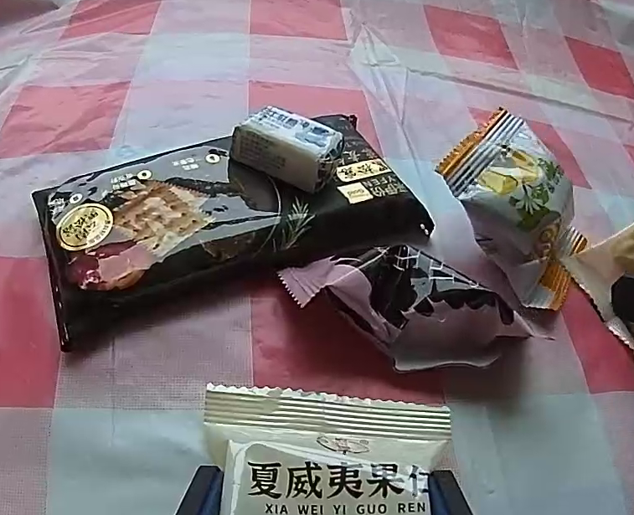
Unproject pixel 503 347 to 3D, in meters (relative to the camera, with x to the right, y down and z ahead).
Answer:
(0.056, 0.026, 0.146)

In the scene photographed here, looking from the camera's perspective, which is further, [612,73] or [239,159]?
[612,73]

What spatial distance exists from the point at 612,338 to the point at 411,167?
107 mm

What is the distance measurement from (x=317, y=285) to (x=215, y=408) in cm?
4.4

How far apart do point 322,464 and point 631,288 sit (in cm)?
13.5

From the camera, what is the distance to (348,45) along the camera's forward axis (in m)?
0.279

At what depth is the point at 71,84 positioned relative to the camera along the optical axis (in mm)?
224

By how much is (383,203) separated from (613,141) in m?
0.198

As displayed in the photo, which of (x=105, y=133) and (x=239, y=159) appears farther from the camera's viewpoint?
(x=105, y=133)

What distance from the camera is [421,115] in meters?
0.244

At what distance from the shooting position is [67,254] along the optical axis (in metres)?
0.142

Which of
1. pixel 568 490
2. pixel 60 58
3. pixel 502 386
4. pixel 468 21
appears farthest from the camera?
pixel 468 21

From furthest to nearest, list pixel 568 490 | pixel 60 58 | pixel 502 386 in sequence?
1. pixel 60 58
2. pixel 502 386
3. pixel 568 490

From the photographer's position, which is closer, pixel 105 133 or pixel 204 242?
pixel 204 242

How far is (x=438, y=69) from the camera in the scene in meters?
0.279

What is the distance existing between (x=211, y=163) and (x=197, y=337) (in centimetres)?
6.2

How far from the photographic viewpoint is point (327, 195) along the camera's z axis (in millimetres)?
172

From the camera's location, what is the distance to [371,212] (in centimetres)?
17.1

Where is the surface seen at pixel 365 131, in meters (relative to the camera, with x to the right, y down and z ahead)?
(0.021, -0.057, 0.226)

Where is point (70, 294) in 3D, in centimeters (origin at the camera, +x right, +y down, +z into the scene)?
(-7.0, 0.8, 13.5)

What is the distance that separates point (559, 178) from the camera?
175 millimetres

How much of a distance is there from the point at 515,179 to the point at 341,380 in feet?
0.297

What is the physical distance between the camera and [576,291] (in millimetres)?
185
